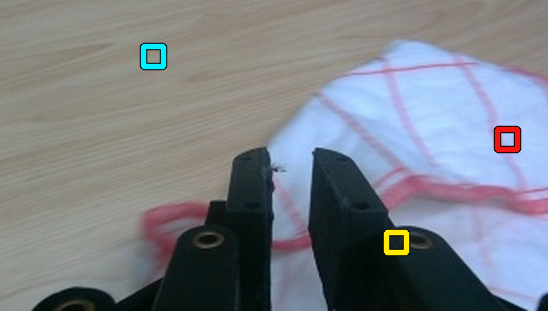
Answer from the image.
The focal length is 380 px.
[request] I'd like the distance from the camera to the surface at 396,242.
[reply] 72 mm
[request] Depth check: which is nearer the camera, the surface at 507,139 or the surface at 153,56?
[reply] the surface at 507,139
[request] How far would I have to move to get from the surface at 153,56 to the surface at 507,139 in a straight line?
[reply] 216 mm
